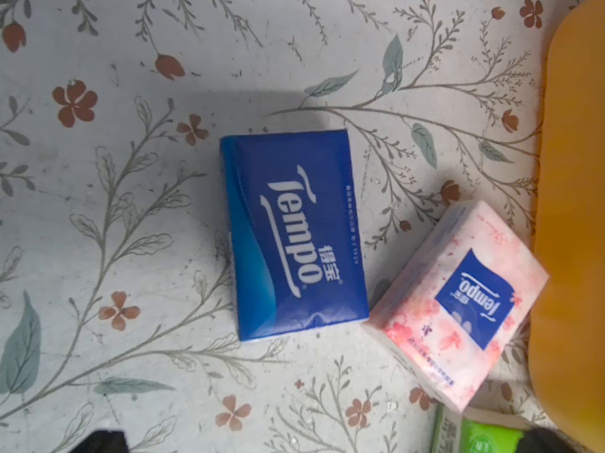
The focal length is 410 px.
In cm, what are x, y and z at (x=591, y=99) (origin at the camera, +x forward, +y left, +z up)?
(18.3, -13.2, 5.4)

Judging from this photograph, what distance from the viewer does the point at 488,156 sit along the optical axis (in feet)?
0.71

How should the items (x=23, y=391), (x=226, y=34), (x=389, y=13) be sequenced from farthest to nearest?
(x=389, y=13) → (x=226, y=34) → (x=23, y=391)

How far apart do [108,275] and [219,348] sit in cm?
5.3

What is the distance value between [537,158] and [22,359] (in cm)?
25.6

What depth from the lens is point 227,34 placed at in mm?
182

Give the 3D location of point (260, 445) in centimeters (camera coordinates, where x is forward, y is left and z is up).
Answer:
(18.3, 1.8, -8.9)

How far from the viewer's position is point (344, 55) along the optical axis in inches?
7.71

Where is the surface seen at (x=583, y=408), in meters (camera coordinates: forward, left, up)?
(0.173, -0.119, -0.072)

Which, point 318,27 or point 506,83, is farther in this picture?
point 506,83

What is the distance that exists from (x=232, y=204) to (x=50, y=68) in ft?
0.29

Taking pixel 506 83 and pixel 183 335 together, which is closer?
pixel 183 335

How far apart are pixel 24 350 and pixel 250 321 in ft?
0.28

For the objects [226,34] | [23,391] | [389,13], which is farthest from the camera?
[389,13]

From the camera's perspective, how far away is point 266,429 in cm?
18.3

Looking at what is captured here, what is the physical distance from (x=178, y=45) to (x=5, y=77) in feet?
0.21

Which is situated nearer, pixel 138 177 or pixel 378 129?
pixel 138 177

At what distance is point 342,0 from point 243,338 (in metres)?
0.15

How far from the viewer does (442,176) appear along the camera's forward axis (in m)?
0.21

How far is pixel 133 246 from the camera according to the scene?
17.1cm

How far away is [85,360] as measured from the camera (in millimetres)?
166

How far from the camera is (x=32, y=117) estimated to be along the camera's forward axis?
0.16m

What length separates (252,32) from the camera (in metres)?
0.18
